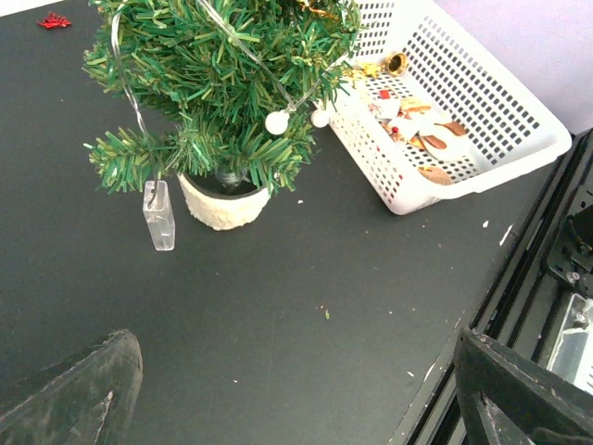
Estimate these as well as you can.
After rotating the picture half a turn, is the white ball @ (x=276, y=120) on the right or left of the tree @ (x=186, y=71)? Answer: left
If my eyes are on the white ball @ (x=276, y=120) and I'm where the camera is, should I glance right or left to spot the tree @ (x=186, y=71)? Answer: left
